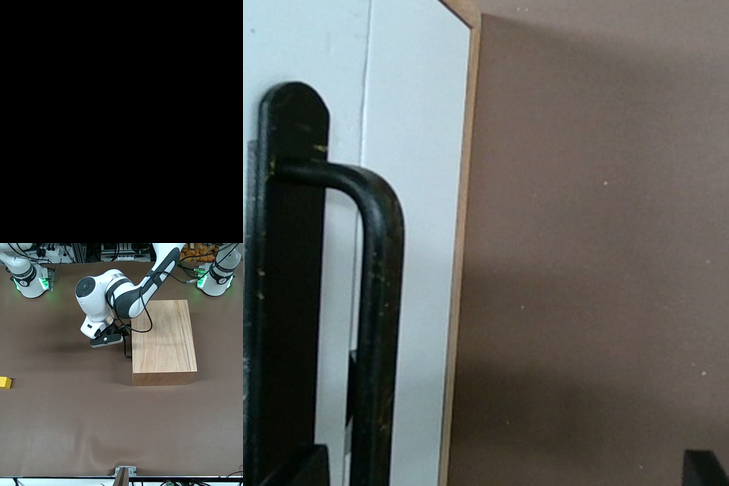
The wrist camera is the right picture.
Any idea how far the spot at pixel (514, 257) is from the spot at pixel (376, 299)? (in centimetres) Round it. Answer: 16
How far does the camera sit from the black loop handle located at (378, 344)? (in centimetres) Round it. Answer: 16
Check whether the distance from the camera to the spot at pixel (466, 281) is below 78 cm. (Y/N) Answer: Y
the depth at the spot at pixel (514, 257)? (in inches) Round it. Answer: 13
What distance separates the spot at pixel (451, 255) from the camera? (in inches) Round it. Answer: 12
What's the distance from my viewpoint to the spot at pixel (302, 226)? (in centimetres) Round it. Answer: 17
